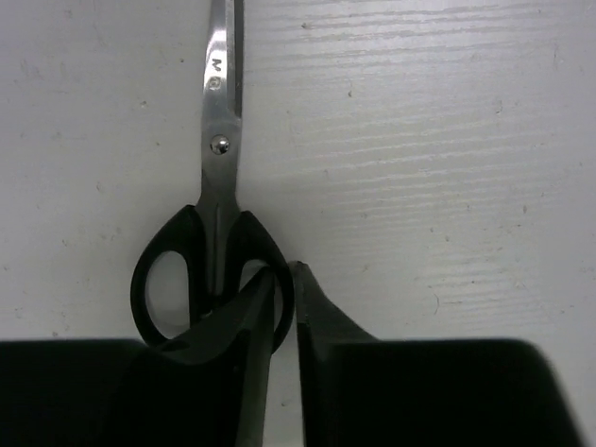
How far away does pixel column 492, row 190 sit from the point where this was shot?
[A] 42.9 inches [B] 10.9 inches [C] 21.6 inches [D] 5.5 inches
[D]

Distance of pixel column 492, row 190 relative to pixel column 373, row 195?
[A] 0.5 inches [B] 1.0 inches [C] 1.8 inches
[C]

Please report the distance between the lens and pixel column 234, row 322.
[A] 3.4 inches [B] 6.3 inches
[A]

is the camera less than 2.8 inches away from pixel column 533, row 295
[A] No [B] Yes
[A]

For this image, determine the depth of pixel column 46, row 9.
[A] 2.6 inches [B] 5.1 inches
[B]

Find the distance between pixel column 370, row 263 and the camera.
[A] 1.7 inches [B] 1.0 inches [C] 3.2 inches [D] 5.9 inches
[D]

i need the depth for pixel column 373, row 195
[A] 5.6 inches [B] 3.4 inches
[A]

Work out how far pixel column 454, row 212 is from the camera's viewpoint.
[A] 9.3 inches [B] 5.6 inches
[B]

